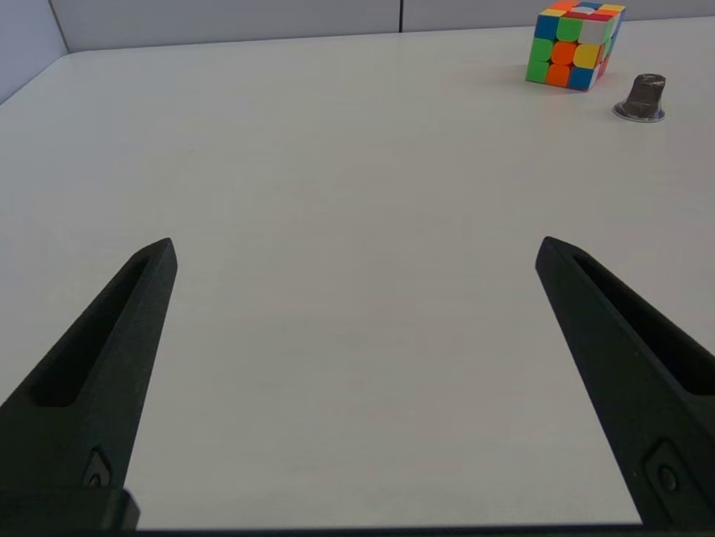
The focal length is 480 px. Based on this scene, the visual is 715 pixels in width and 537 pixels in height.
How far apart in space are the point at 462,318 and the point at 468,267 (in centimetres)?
3.9

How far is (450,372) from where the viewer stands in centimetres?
20.9

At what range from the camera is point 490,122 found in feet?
1.284

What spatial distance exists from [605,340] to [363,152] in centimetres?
28.5

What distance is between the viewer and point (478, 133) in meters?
0.378

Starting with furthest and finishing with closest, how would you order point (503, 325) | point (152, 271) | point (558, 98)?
1. point (558, 98)
2. point (503, 325)
3. point (152, 271)

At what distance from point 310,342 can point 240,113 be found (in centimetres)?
27.0

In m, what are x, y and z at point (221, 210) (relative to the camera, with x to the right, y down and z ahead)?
(-0.088, -0.037, 0.304)

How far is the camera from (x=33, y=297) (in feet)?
0.804

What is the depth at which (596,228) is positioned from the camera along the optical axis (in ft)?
0.933

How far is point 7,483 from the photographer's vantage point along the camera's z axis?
0.057m

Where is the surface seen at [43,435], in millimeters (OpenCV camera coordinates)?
(-44, 23, 64)

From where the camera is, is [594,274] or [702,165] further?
[702,165]

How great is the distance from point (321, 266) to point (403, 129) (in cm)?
17.4

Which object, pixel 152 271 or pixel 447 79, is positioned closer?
pixel 152 271

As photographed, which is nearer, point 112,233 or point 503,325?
point 503,325

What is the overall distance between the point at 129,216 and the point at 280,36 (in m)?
0.372

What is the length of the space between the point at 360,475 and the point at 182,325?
0.114 meters

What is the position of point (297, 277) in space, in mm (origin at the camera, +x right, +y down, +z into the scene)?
(-32, 5, 256)

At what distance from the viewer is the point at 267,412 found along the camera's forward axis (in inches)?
7.63

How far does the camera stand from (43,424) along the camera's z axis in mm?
65

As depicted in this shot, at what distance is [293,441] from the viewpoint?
0.606ft

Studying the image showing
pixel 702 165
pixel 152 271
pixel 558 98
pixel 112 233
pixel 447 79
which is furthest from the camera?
pixel 447 79
